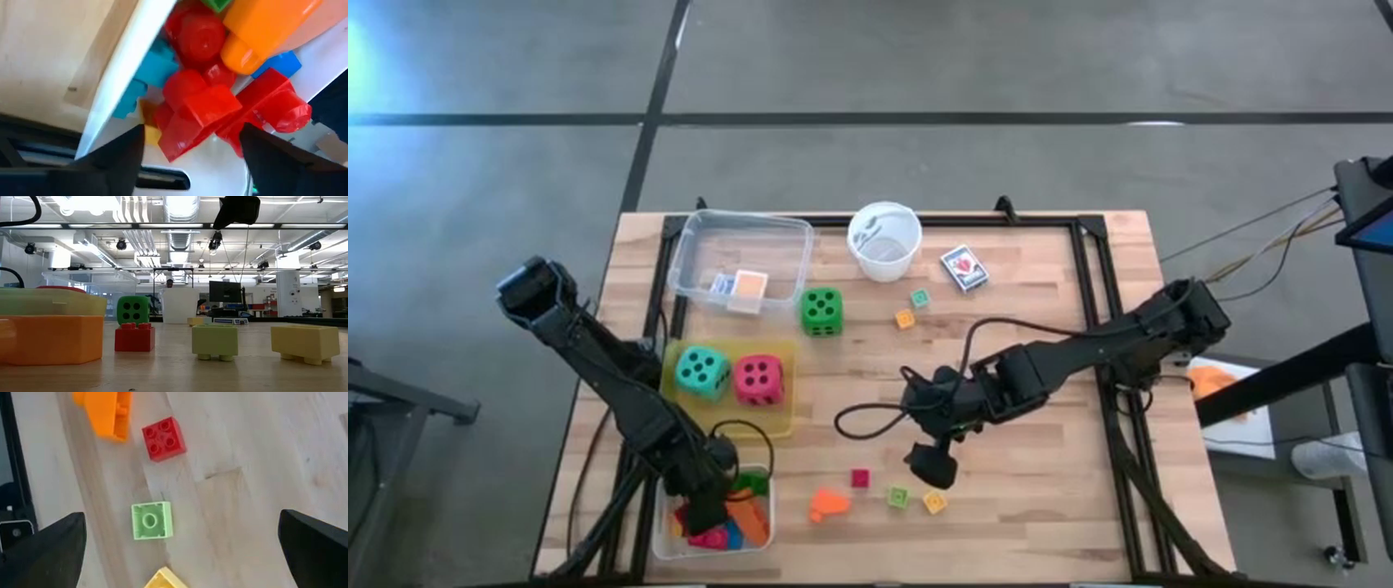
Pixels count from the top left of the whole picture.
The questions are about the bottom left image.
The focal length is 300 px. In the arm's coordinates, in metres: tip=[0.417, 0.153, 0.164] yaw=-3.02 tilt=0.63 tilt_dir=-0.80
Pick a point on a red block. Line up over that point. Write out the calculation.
Red block: at (163, 438)
Where the gripper would land: (251, 520)
Offset right in the image ≈ -0.073 m
Offset up in the image ≈ 0.074 m
Image right, in the arm's axes = (cos(yaw), sin(yaw)) = (cos(-3.02), sin(-3.02)) = (-0.993, -0.121)
Image up, in the arm's axes = (-sin(yaw), cos(yaw)) = (0.121, -0.993)
Move = offset right × image right + offset up × image up = -0.073 × (-0.993, -0.121) + 0.074 × (0.121, -0.993) = (0.081, -0.065) m
Target = tip + move = (0.417, 0.153) + (0.081, -0.065) = (0.498, 0.088) m
Distance to move = √(0.081² + (-0.065)²) = 0.104 m
Lined up before the move (within 0.02 m)? 0.104 ≥ 0.02, so no
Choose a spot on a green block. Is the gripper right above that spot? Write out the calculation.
Green block: at (151, 519)
Where the gripper would land: (251, 520)
Offset right in the image ≈ -0.084 m
Offset up in the image ≈ 0.001 m
Image right, in the arm's axes = (cos(yaw), sin(yaw)) = (cos(-3.02), sin(-3.02)) = (-0.993, -0.121)
Image up, in the arm's axes = (-sin(yaw), cos(yaw)) = (0.121, -0.993)
Move = offset right × image right + offset up × image up = -0.084 × (-0.993, -0.121) + 0.001 × (0.121, -0.993) = (0.084, 0.009) m
Target = tip + move = (0.417, 0.153) + (0.084, 0.009) = (0.501, 0.162) m
Distance to move = √(0.084² + 0.009²) = 0.084 m
Lined up (within 0.02 m)? 0.084 ≥ 0.02, so no
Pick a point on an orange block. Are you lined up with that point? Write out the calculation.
Orange block: at (105, 402)
Where the gripper would land: (251, 520)
Offset right in the image ≈ -0.125 m
Offset up in the image ≈ 0.110 m
Image right, in the arm's axes = (cos(yaw), sin(yaw)) = (cos(-3.02), sin(-3.02)) = (-0.993, -0.121)
Image up, in the arm's axes = (-sin(yaw), cos(yaw)) = (0.121, -0.993)
Move = offset right × image right + offset up × image up = -0.125 × (-0.993, -0.121) + 0.110 × (0.121, -0.993) = (0.137, -0.094) m
Target = tip + move = (0.417, 0.153) + (0.137, -0.094) = (0.554, 0.059) m
Distance to move = √(0.137² + (-0.094)²) = 0.166 m
Lined up (within 0.02 m)? 0.166 ≥ 0.02, so no
